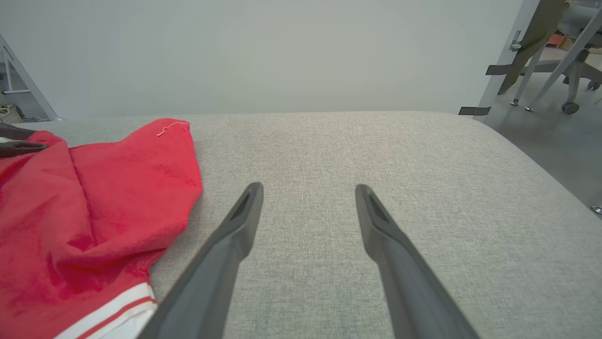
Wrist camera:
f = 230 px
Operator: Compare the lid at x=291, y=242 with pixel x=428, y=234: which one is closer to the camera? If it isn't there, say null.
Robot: null
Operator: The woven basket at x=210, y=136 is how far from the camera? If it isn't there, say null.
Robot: null
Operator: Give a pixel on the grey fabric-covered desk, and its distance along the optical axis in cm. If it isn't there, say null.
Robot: x=306, y=150, 27.3 cm
